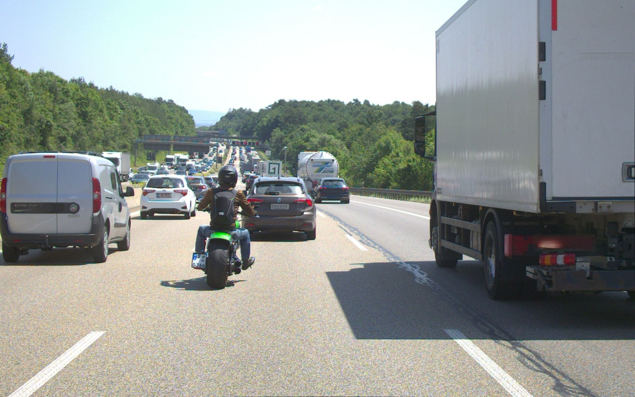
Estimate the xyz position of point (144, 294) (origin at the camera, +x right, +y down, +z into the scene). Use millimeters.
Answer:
(-2189, 1271, 14544)

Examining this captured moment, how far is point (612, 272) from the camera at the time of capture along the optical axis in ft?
36.6

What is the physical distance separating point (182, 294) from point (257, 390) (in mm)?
6724

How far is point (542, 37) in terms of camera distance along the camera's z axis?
37.7 ft

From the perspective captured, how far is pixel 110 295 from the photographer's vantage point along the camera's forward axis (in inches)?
569

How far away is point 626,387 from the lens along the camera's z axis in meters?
8.44

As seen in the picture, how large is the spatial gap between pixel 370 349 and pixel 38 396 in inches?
131

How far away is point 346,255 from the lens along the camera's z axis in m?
21.9

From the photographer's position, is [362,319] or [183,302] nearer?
[362,319]

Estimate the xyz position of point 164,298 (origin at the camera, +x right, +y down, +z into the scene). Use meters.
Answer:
(-1.88, 1.29, 14.15)

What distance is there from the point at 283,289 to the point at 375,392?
23.8 feet

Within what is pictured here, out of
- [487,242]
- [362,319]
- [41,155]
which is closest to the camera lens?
[362,319]

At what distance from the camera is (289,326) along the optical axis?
1164 centimetres

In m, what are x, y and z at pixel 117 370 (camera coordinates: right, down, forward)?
(-1.56, 1.38, 8.92)

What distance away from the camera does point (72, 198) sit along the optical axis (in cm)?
1841

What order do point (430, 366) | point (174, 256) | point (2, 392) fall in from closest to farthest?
point (2, 392)
point (430, 366)
point (174, 256)

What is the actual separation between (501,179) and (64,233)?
8.00 metres

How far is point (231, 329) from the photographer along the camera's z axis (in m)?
11.3

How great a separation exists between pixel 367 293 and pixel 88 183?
5.76m

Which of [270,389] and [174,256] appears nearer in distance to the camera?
[270,389]

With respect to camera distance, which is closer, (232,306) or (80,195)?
(232,306)

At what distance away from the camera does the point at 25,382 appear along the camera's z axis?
846cm

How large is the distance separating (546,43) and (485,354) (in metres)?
3.25
